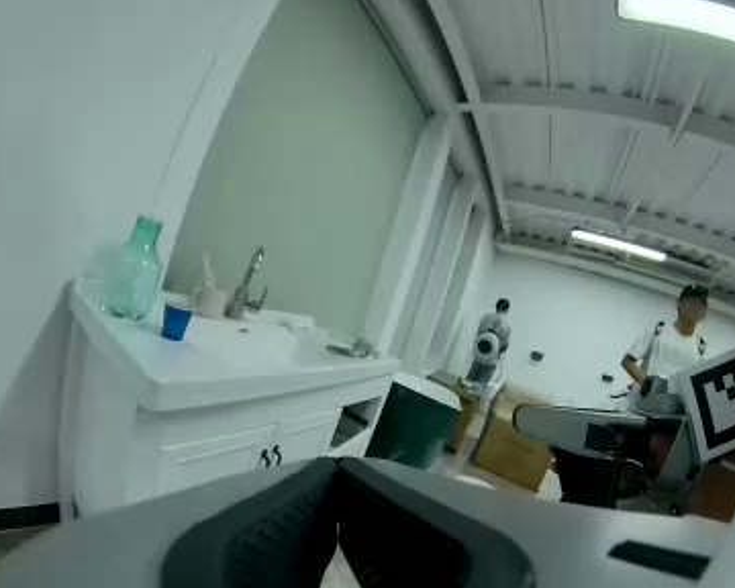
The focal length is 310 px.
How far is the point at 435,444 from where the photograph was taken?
1.49m

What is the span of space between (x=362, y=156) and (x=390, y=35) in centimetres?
79.1

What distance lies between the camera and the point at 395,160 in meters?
2.00

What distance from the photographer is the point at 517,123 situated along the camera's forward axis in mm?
2440

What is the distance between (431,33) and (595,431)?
7.502ft

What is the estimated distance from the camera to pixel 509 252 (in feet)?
15.57

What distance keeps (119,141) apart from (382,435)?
5.395 ft

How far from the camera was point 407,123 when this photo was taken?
2.01 metres

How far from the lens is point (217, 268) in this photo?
1.04 metres

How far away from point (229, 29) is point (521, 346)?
16.380ft

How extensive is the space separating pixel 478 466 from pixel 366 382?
1.92 meters

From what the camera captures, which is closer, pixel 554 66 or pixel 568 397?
pixel 554 66

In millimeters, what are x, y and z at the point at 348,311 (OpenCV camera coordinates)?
(-123, 111, 1961)

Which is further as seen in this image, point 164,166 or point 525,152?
point 525,152

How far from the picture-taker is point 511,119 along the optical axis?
7.936 ft

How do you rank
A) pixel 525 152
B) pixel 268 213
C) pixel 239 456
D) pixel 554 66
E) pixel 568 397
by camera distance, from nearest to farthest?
pixel 239 456, pixel 268 213, pixel 554 66, pixel 525 152, pixel 568 397

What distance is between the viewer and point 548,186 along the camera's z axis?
131.11 inches

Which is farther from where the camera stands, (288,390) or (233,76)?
(233,76)

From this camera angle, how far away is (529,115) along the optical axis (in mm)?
2281

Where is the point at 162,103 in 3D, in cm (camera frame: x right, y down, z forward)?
(-52.2, -51.2, 63.1)

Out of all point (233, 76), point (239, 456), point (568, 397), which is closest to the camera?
point (239, 456)

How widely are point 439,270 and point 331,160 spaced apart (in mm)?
1840

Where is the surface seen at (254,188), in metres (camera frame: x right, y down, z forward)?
(-0.427, -0.409, 1.100)
